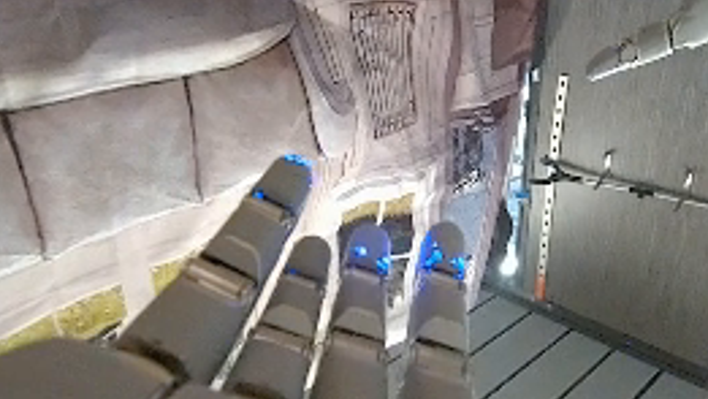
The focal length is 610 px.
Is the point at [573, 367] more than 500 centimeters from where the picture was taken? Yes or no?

no

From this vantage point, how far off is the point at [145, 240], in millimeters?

Around 761 millimeters.

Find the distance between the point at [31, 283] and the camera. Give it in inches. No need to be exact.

I'd say 26 inches.

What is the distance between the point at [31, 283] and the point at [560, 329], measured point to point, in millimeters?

It comes to 2266 millimeters.

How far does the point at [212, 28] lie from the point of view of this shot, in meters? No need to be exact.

It's about 0.75 meters away.

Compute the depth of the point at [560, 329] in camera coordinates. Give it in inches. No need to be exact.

99 inches.

